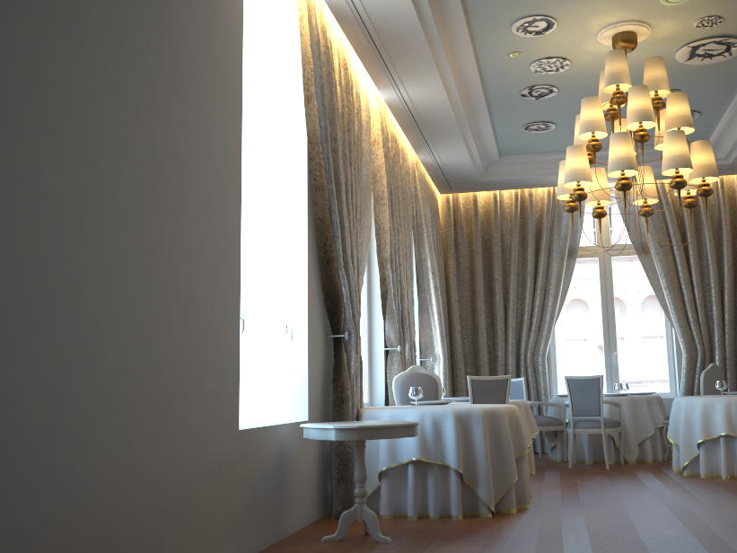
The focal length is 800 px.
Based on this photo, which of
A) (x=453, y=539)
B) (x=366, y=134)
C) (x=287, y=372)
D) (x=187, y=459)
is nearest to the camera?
(x=187, y=459)

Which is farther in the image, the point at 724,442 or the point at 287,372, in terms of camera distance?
the point at 724,442

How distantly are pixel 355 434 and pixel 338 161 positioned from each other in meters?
2.51

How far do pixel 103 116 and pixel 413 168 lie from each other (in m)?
7.50

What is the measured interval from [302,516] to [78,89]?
12.0 feet

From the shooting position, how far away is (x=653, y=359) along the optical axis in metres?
18.1

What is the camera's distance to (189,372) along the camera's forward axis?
4210mm

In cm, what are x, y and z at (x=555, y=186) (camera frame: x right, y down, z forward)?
(291, -140, 1225)

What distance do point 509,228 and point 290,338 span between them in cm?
705

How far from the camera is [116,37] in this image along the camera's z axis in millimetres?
3636

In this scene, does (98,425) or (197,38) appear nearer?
(98,425)

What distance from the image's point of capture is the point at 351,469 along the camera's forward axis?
6.29 m

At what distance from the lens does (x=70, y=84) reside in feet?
10.7

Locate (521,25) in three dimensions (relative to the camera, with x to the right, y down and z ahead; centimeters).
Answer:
(142, -234, 731)

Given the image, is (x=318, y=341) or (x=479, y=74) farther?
(x=479, y=74)

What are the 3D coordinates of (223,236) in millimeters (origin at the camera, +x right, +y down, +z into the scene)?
(-847, -236, 4720)

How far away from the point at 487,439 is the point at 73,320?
3849 mm

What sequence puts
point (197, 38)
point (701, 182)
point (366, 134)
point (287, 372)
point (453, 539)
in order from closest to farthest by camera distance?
point (197, 38), point (453, 539), point (287, 372), point (701, 182), point (366, 134)

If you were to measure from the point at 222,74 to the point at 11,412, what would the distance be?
2.61 metres

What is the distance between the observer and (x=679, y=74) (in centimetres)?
851

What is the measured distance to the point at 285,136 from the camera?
649cm

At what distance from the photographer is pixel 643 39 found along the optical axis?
297 inches

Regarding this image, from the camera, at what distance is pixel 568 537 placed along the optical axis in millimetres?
5206
